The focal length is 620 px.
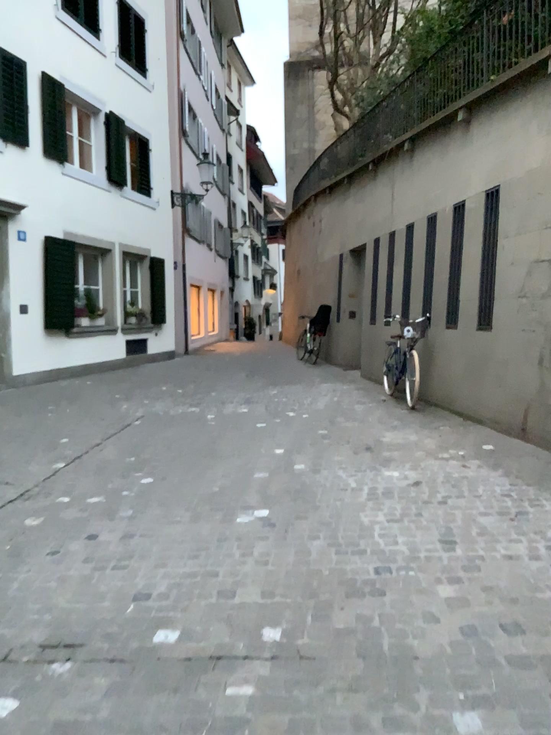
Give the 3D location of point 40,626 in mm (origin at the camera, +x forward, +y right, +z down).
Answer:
(2693, -1021, 1161)

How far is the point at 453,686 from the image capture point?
214 centimetres

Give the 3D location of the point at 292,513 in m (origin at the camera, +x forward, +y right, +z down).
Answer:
(4.02, 0.12, 1.01)

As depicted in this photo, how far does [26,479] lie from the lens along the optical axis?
4.98 meters

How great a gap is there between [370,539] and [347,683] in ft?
4.47

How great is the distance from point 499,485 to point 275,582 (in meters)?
2.17

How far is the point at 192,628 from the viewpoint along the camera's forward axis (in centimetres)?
259

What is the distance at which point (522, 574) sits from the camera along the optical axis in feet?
9.80

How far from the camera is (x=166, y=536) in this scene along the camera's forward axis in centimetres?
368

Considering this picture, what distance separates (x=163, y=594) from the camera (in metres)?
2.93

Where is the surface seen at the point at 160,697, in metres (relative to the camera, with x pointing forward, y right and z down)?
(2.12, -0.39, 1.16)

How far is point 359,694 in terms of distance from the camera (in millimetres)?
2105

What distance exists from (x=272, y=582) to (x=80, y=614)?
89 centimetres

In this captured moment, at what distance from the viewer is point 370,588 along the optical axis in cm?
289

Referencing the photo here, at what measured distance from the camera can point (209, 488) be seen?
15.3ft
